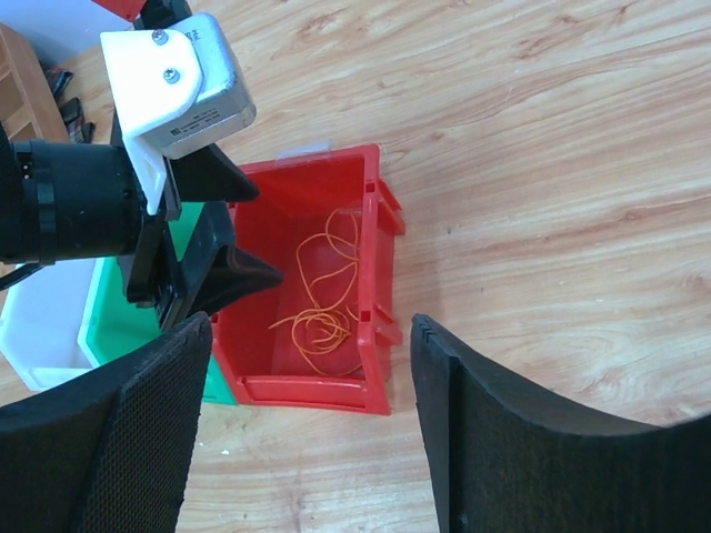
From the lens, the spot at [501, 134] is about 15 in away.
The spot at [174, 22] lies at roughly 7 in from the camera.
Of the spot at [266, 287] and the spot at [103, 131], the one in front from the camera's view is the spot at [266, 287].
From the lens, the spot at [594, 238] is about 13 in away.
